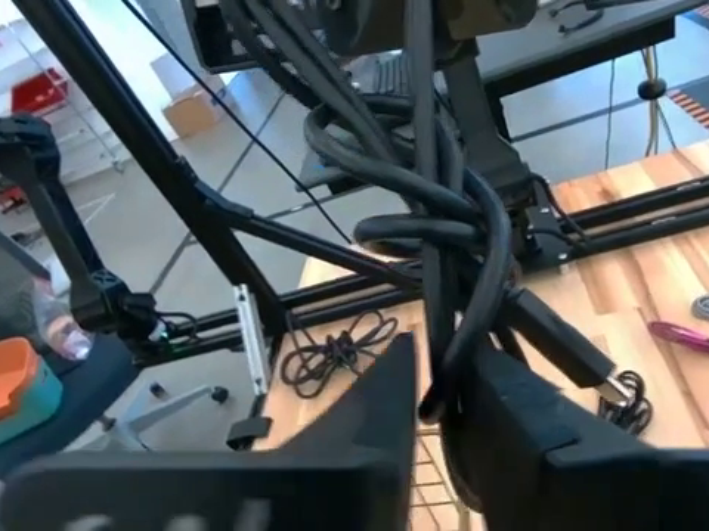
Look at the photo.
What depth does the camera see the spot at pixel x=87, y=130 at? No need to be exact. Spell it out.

five hundred forty-three centimetres

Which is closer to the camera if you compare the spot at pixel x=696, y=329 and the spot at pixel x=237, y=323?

the spot at pixel x=696, y=329

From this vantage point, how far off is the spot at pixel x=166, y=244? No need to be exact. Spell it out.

three hundred sixty centimetres

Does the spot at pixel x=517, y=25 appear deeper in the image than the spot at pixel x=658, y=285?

no

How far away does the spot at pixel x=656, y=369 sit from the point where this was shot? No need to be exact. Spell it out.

forty-five centimetres

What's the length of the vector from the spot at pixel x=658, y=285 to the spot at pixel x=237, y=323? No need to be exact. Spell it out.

sixty-two centimetres

